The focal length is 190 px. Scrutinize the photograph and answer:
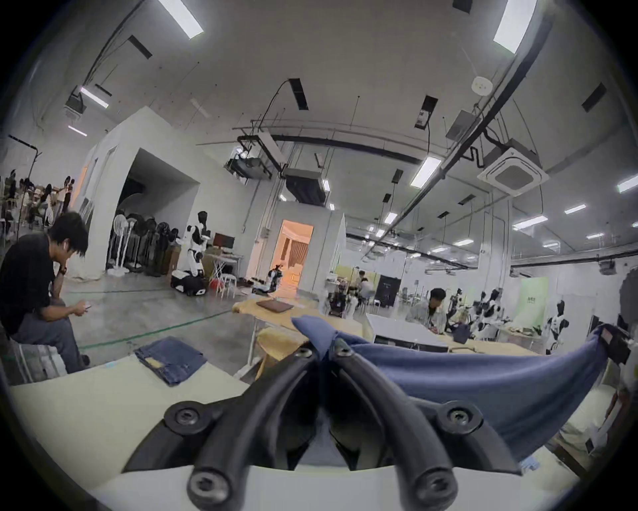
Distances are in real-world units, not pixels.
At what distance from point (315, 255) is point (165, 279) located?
4.469 m

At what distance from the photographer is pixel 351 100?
3.738 metres

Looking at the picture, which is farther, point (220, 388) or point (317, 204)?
point (317, 204)

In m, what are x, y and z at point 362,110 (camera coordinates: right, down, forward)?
(1.155, -3.868, 4.009)

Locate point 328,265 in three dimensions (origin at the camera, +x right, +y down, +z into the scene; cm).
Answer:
(31.1, 32.5, 622.7)

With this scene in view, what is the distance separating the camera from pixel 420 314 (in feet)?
7.422

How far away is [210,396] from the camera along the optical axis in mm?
514

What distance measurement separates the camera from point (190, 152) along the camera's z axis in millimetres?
3333

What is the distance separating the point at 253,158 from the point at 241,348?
486.3 cm

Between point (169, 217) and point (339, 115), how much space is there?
542.4cm

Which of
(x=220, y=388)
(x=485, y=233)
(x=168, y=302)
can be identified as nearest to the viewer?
(x=220, y=388)

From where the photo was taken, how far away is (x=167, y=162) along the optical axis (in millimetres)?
2860

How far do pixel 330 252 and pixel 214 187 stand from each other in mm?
4084

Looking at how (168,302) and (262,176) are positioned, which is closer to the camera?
(168,302)

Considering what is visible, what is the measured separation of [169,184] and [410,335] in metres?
6.176

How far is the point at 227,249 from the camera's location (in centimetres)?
514.0

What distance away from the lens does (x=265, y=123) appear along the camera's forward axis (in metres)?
5.288

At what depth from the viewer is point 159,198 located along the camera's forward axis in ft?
13.027

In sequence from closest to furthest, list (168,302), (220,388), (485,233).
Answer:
(220,388), (168,302), (485,233)

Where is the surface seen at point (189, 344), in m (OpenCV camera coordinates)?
(-1.373, 0.939, 1.558)

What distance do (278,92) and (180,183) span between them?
3657 millimetres

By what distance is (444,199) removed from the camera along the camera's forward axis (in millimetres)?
6866

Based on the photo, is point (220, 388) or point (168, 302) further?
point (168, 302)
